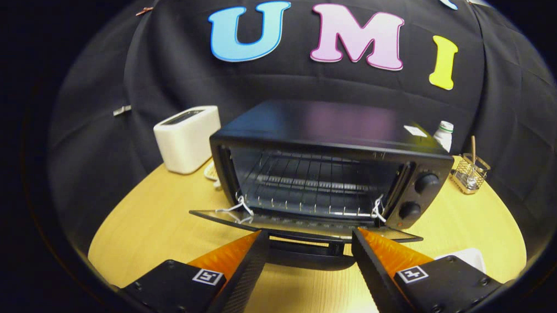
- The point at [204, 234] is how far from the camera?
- 10.8 inches
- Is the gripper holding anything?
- No, its jaws are open and don't appear to be holding anything.
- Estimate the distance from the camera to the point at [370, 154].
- 7.0 inches
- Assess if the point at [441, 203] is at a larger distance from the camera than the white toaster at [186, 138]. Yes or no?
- No
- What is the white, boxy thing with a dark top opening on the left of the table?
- A toaster
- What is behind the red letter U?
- The U is light blue; black cloth is behind it.
